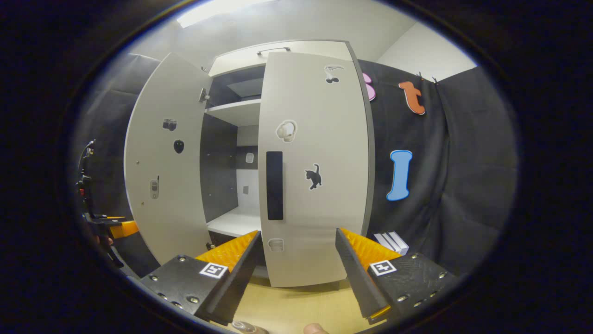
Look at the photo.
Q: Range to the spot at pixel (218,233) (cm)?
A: 43.1
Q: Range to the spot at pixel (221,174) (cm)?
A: 54.8
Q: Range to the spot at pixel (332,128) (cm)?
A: 32.8
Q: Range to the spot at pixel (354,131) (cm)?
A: 33.2
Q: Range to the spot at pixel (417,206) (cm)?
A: 66.7
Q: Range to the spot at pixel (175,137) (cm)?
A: 27.4
